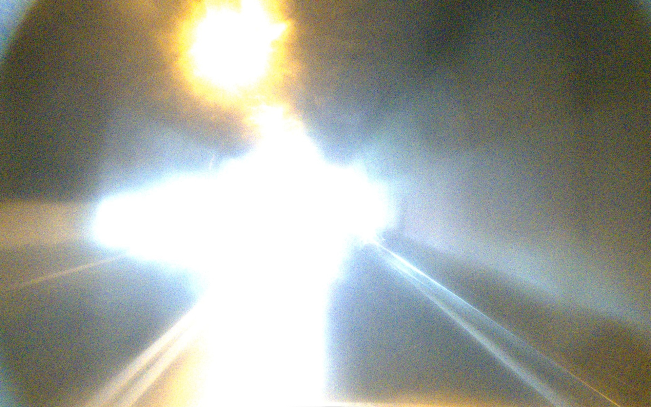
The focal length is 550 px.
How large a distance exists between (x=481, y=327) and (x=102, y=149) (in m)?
15.0

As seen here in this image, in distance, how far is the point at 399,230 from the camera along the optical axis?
24.0 metres

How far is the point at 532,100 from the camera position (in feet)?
29.8

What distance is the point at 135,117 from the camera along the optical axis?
18858 millimetres

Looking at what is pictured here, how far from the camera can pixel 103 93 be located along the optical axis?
18.1 meters

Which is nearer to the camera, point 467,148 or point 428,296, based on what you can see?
point 428,296

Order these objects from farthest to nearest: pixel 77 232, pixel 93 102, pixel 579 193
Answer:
pixel 93 102 > pixel 77 232 > pixel 579 193

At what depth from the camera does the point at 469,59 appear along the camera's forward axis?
1120 mm

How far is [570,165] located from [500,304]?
2.28 m

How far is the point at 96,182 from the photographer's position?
18.2 m

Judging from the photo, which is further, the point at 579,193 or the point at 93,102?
the point at 93,102

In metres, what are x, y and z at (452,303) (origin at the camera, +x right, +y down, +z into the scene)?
(1.82, 1.47, 8.21)

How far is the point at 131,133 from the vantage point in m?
18.9

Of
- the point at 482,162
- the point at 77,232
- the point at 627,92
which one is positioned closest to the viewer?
the point at 627,92

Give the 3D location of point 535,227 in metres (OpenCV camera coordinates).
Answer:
(3.38, 0.43, 9.02)

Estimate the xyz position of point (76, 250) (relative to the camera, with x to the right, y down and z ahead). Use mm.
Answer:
(-7731, 1446, 16657)

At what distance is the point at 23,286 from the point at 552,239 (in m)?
8.87

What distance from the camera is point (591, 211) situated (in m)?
7.26

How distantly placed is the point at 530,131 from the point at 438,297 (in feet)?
10.2

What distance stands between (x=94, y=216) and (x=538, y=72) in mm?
14031

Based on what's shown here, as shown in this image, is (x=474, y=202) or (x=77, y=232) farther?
(x=77, y=232)

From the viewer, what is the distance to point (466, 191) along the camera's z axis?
1340 cm

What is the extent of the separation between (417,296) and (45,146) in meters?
14.4
